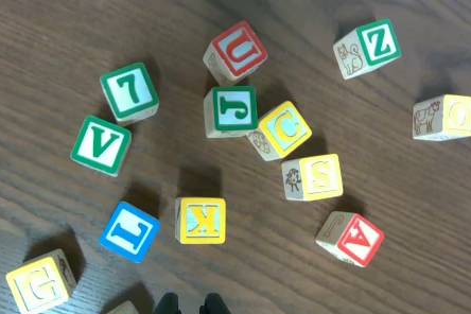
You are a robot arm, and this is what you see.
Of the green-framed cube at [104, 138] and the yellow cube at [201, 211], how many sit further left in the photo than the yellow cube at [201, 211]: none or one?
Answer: one
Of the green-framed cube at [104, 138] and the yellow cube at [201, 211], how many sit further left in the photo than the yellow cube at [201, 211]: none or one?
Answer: one
